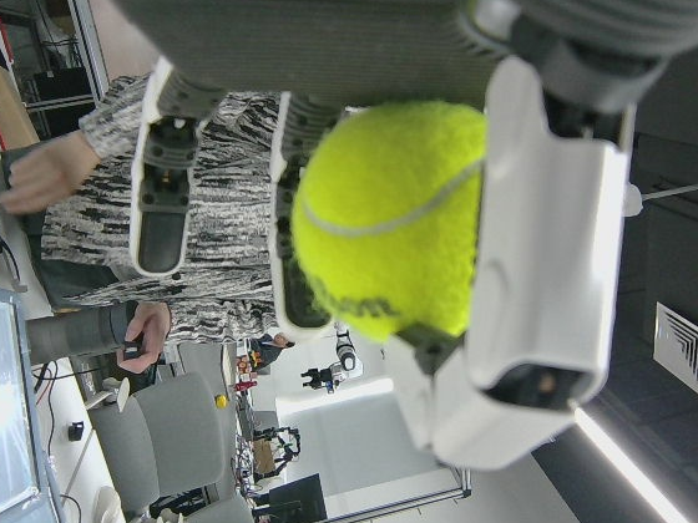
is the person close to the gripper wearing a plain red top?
No, their top is a black and white pattern.

Is the point at column 393, row 218 less than 5.4in out from the lens?
yep

Where along the depth axis is the spot at column 104, row 280, counting from the camera (inches)?
43in

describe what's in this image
A white and grey robotic hand is holding a yellow-green tennis ball, with a person in a black and white patterned top behind it and chairs and robot arms in the background.

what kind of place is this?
an indoor robotics lab or workshop

